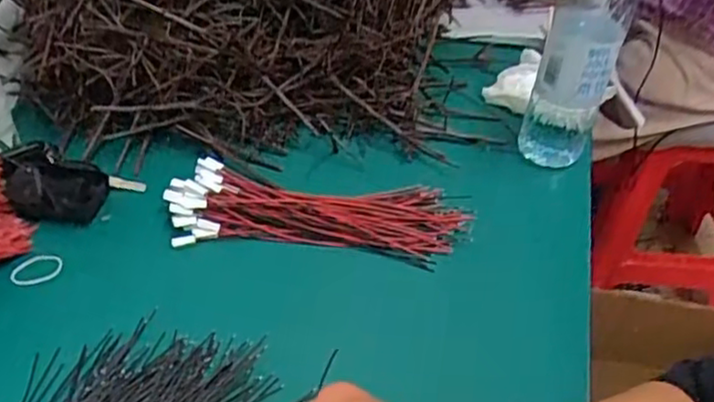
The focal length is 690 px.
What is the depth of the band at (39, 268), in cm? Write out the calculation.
Endpoints: (9, 278), (63, 261)
True span ≈ 4.6 cm
Apparent span = √((63 - 9)² + (278 - 261)²) = 57 px
Depth = focal length · true span / apparent span = 690 · 4.6 / 57 = 55.7 cm
